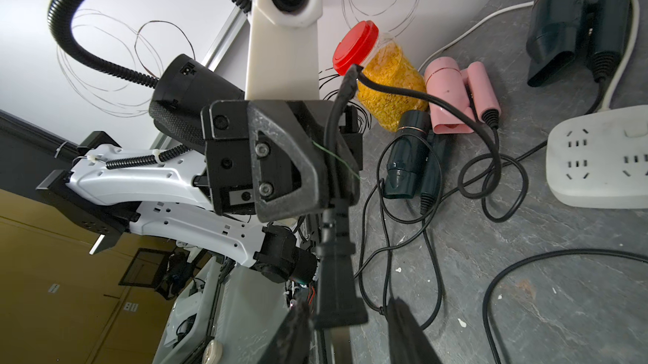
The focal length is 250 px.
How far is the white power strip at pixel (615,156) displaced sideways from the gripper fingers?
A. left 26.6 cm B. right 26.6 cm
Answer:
B
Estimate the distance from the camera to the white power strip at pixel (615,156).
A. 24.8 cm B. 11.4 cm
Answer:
A
